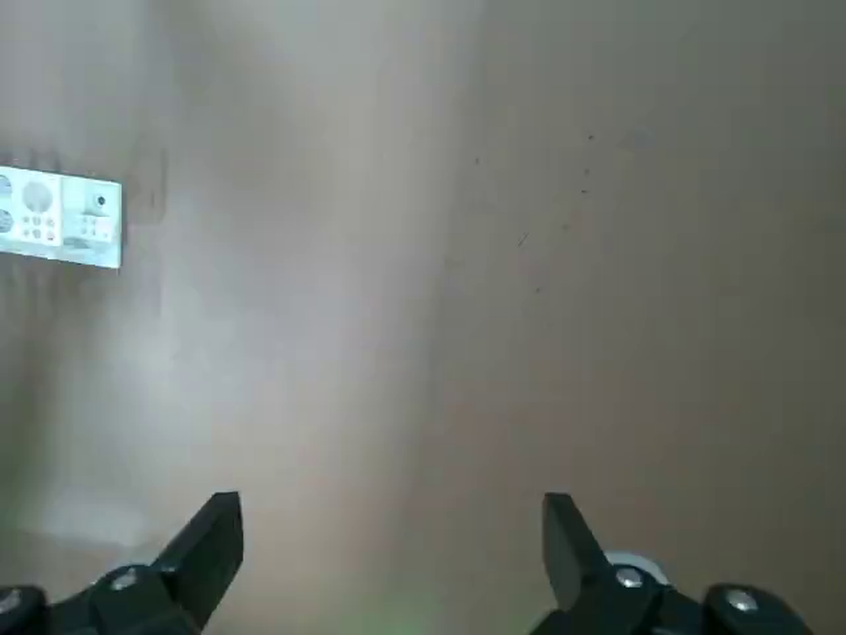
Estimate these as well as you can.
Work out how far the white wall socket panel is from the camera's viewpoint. ~591mm
